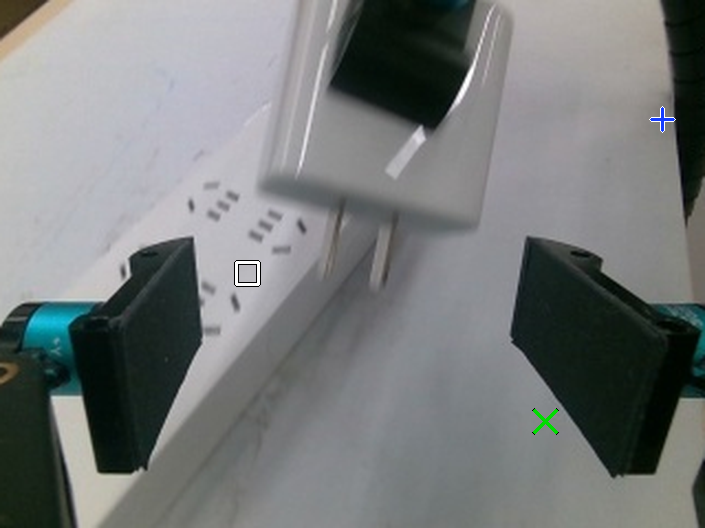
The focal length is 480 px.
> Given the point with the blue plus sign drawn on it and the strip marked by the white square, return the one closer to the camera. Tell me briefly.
Looks like the strip marked by the white square.
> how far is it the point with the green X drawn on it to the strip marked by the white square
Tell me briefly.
roughly 11.3 centimeters
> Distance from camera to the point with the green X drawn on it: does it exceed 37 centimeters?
nope
